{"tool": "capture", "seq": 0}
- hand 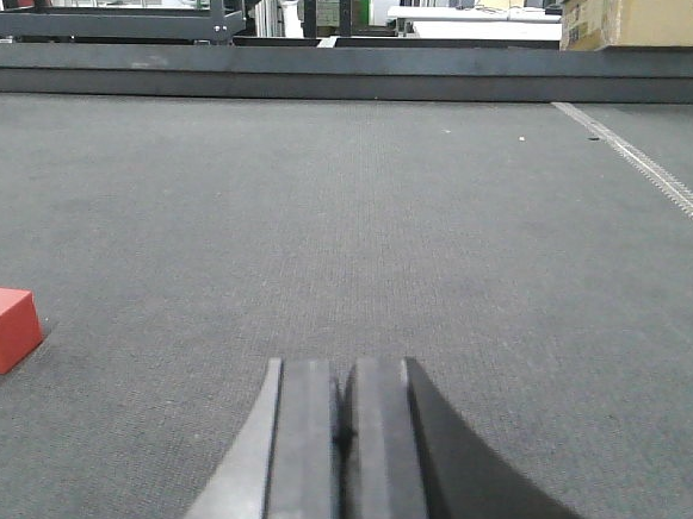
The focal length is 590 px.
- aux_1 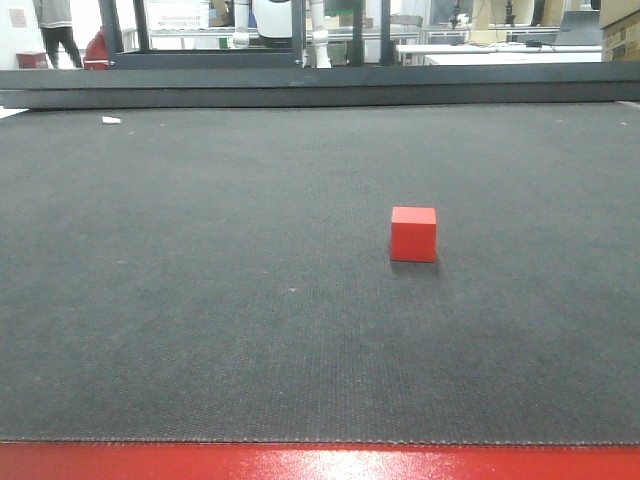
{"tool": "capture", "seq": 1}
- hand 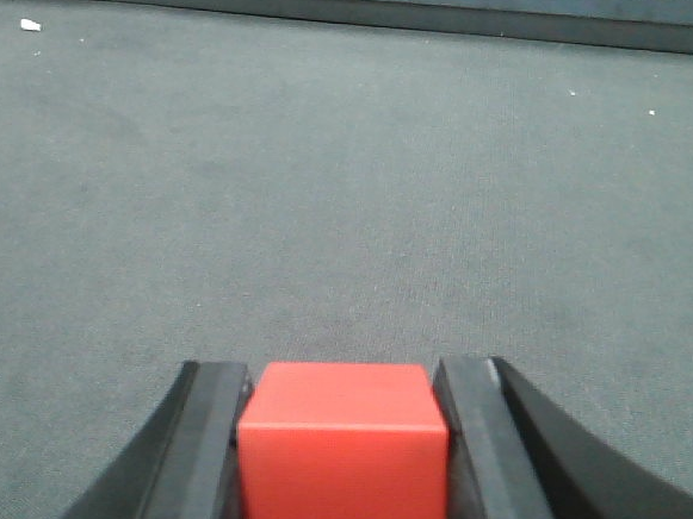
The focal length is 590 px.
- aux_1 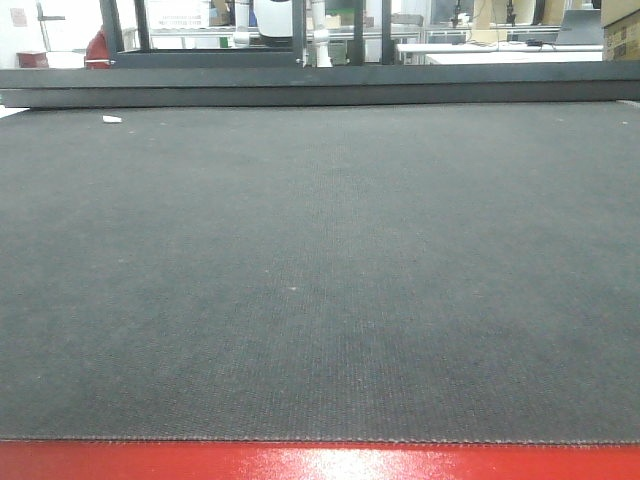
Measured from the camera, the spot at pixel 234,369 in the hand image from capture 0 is 33.7 cm away.
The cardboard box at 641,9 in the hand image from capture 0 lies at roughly 83.8 cm from the camera.
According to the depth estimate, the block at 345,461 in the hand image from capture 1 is 9.7 cm from the camera.
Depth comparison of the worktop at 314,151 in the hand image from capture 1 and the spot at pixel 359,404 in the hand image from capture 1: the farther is the worktop at 314,151 in the hand image from capture 1.
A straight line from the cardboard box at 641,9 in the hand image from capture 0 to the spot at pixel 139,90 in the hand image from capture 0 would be 76.3 cm long.
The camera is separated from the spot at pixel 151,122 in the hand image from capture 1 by 68.3 cm.
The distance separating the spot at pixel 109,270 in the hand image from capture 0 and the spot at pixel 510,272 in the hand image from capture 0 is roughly 30.0 cm.
